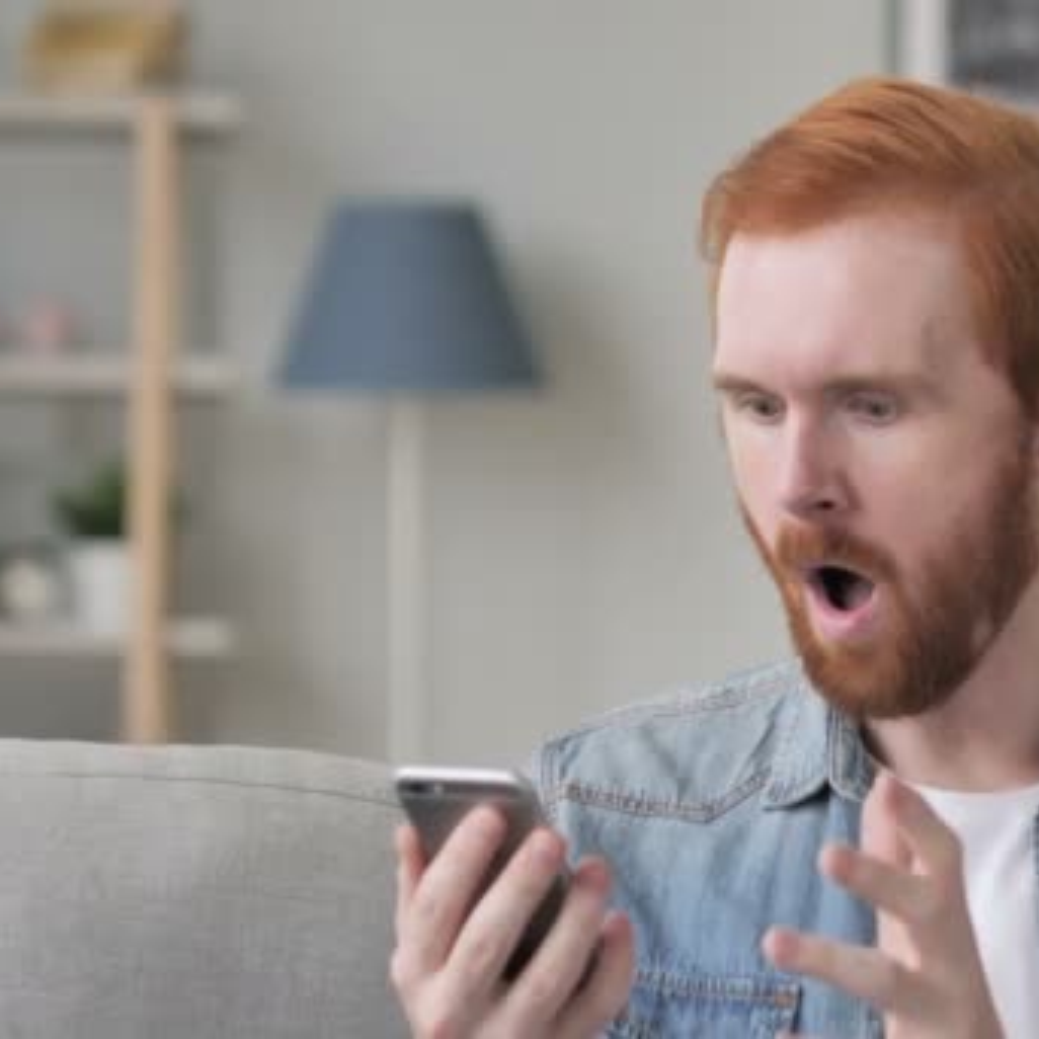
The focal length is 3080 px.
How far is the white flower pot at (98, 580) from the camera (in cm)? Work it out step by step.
Edges: (99, 538), (99, 633)
Actual span ≈ 14.4 cm
Span in the image = 633 - 538 = 95 px
Depth = focal length × actual span / span in the image = 3080 × 14.4 / 95 = 466.9 cm
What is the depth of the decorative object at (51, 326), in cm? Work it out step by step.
Edges: (20, 327), (75, 327)
Actual span ≈ 8.5 cm
Span in the image = 75 - 20 = 55 px
Depth = focal length × actual span / span in the image = 3080 × 8.5 / 55 = 476.0 cm
